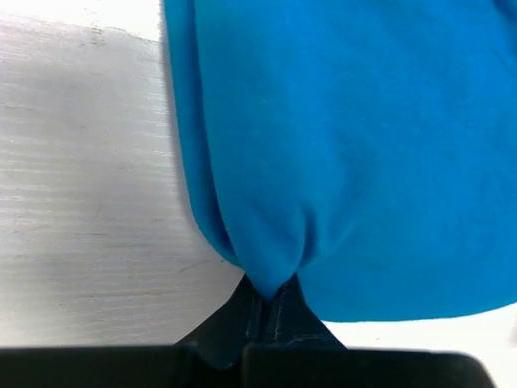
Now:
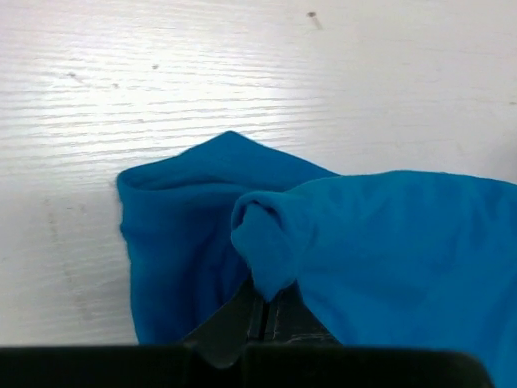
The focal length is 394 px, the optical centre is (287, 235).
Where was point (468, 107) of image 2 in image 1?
out of view
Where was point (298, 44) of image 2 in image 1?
out of view
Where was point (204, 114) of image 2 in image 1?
out of view
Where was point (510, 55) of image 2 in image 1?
out of view
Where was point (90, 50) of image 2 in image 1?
out of view
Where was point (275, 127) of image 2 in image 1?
out of view
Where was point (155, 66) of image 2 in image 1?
out of view
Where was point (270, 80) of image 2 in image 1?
out of view
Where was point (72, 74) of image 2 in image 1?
out of view
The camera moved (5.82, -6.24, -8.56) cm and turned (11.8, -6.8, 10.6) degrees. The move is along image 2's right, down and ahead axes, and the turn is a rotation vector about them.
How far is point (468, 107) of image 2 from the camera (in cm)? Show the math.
In image 1: out of view, so can't triangulate
Depth ≈ 25.4 cm
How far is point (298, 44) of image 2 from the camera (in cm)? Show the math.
In image 1: out of view, so can't triangulate
Depth ≈ 21.2 cm
